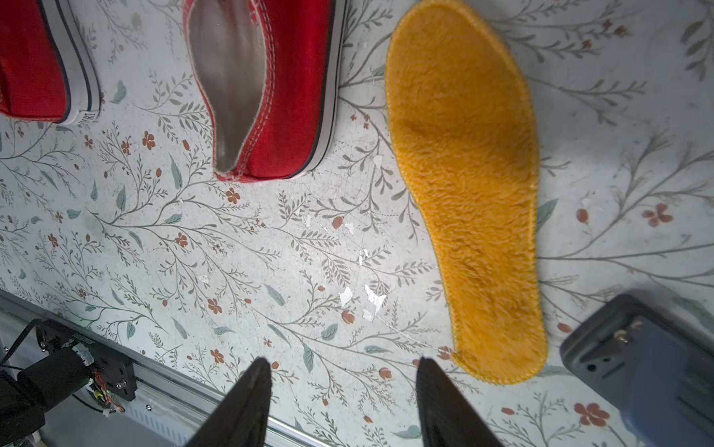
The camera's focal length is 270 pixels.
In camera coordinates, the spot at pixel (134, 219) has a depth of 29 centimeters.
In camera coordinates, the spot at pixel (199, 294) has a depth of 29 centimeters.
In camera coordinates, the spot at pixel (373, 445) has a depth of 27 centimeters.
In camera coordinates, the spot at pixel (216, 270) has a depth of 27 centimeters.
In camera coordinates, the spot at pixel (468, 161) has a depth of 17 centimeters.
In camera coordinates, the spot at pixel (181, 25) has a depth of 21 centimeters.
